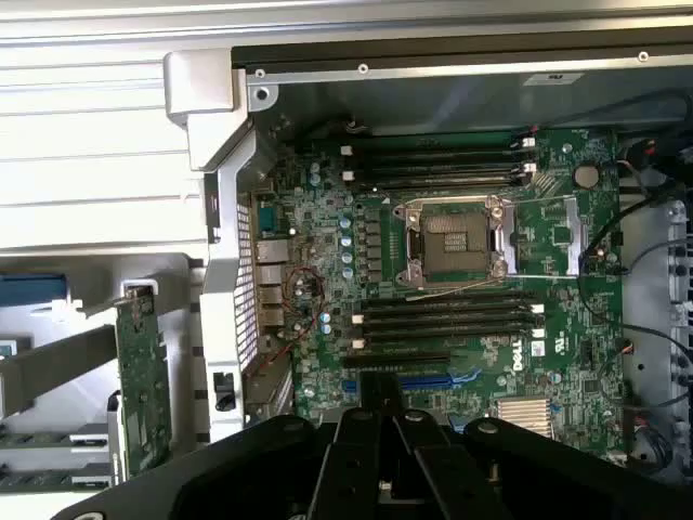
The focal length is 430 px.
the surface at (606, 326)–the surface at (517, 158) distance (centimetres): 16.4
the surface at (445, 341) z distance from camera (centimetres): 36.2
far object the surface at (517, 158) vs the surface at (211, 423): surface at (517, 158)
the surface at (242, 356) or the surface at (376, 351) nearer camera: surface at (242, 356)
the surface at (211, 423)–the surface at (376, 351) distance (centimetres): 17.7
